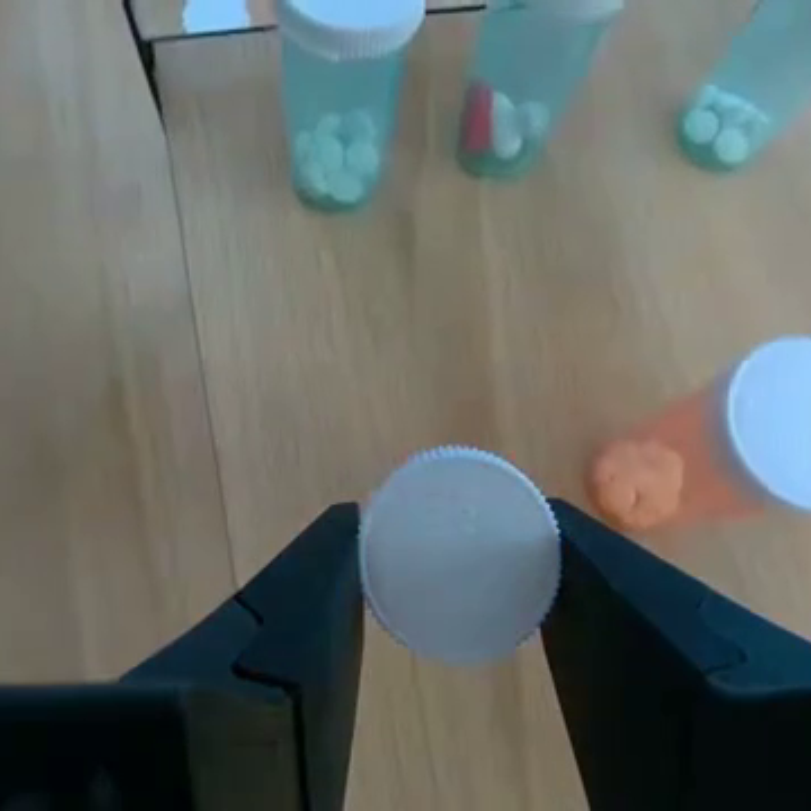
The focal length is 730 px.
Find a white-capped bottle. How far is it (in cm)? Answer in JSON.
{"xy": [460, 555], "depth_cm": 9.2}
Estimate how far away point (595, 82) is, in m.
0.192
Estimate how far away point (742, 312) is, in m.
0.179
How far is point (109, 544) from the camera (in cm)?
29.1
